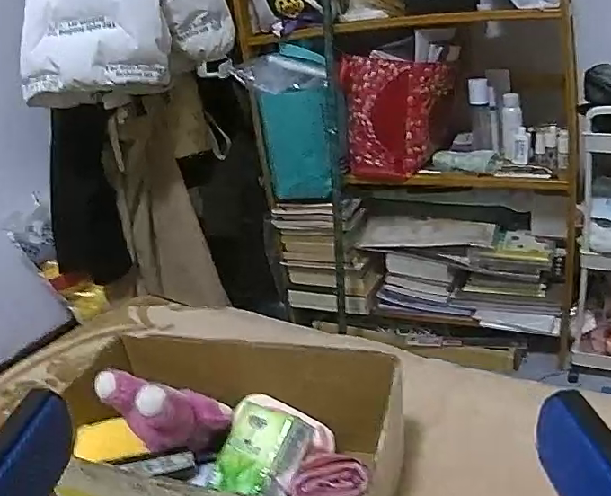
Question: Give the pixel coordinates of the pink plush toy.
Answer: x=163, y=410

Question: Tell me by how much pixel x=92, y=174 is farther from the camera than pixel x=579, y=282. Report lengths in metres.
Answer: ~0.172 m

Question: Distance of the cluttered wooden shelf at x=416, y=140 from the lens? Report lengths in metres.
Answer: ~1.093 m

Question: Pixel x=224, y=33 — depth? Report lengths in metres.
Answer: ~1.102 m

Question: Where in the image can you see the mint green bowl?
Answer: I'd need a view that shows the mint green bowl, and this one doesn't.

